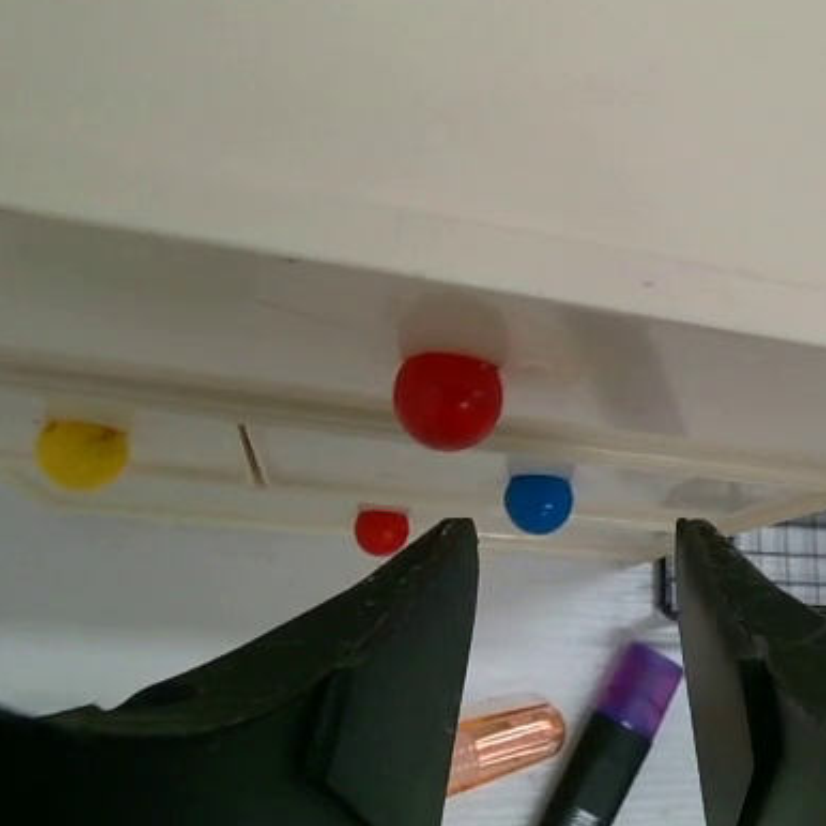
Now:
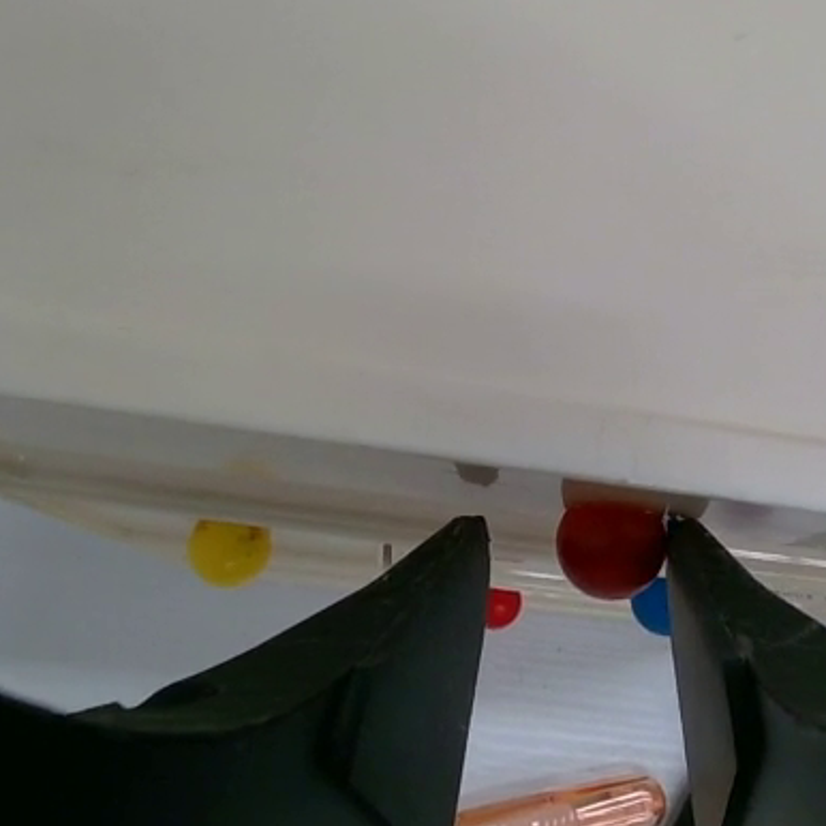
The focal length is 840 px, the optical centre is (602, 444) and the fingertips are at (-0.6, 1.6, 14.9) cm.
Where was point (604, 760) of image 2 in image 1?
[504, 692]
